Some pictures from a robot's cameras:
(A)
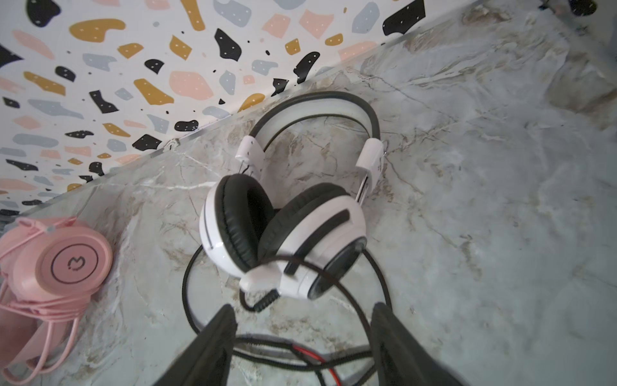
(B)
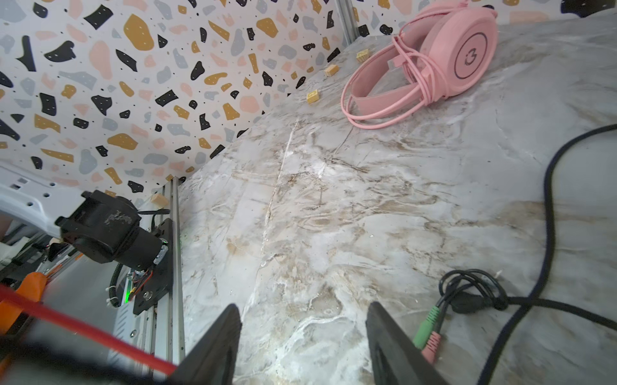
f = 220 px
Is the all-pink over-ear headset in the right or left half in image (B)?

right

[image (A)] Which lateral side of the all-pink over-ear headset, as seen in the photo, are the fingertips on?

right

